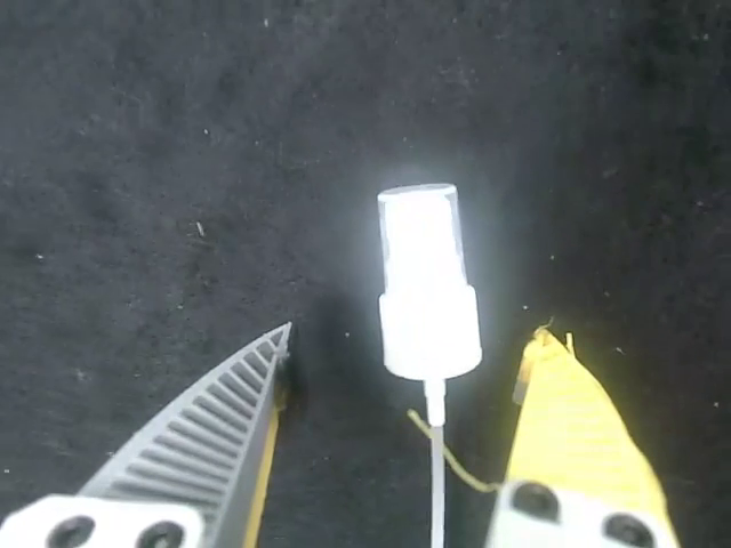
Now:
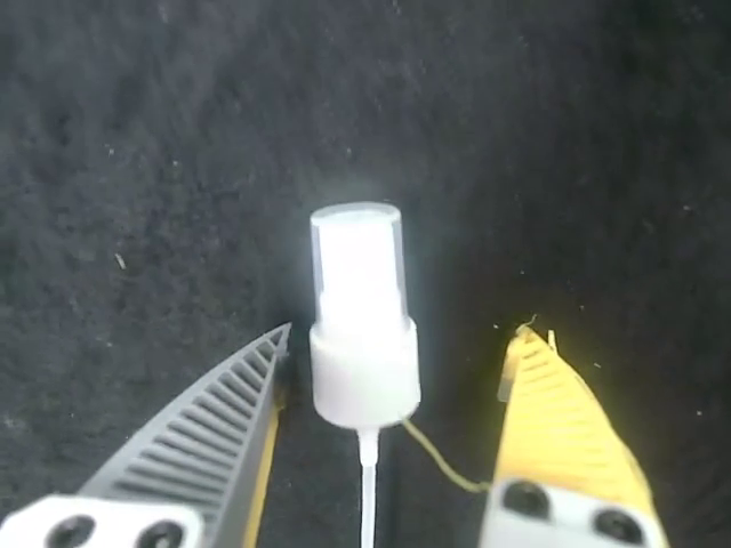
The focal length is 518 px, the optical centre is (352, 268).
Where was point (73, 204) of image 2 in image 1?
[166, 175]
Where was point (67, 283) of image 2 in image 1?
[151, 246]
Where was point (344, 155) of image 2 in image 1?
[401, 143]
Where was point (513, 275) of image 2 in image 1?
[544, 260]
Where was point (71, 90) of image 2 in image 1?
[179, 76]
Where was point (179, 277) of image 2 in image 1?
[249, 246]
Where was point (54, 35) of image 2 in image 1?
[171, 30]
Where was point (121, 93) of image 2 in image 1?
[220, 80]
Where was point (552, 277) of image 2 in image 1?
[580, 264]
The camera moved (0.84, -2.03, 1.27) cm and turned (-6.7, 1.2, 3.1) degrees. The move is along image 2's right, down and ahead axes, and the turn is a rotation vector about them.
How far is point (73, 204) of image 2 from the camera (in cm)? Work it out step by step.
Same point in image 1: (166, 175)
Lens distortion: small
With the camera's turn undone = (166, 175) rotated by (6.7, -1.2, -3.1) degrees = (142, 121)
Disparity in y = 121 − 204 = -83 px
Pixels from centre = 121 − 268 = -147 px
Depth = (focal length × move down − pixels from centre × move ahead) / disparity = (518 × (-2.03) − (-147) × 1.27) / (-83) = (-1051.54 − (-186.69)) / (-83) = -864.85 / (-83) = 10.4 cm
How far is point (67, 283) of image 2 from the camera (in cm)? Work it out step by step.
Same point in image 1: (151, 246)
Lens distortion: small
With the camera's turn undone = (151, 246) rotated by (6.7, -1.2, -3.1) degrees = (134, 196)
Disparity in y = 196 − 283 = -87 px
Pixels from centre = 196 − 268 = -72 px
Depth = (focal length × move down − pixels from centre × move ahead) / disparity = (518 × (-2.03) − (-72) × 1.27) / (-87) = (-1051.54 − (-91.44)) / (-87) = -960.1 / (-87) = 11.0 cm
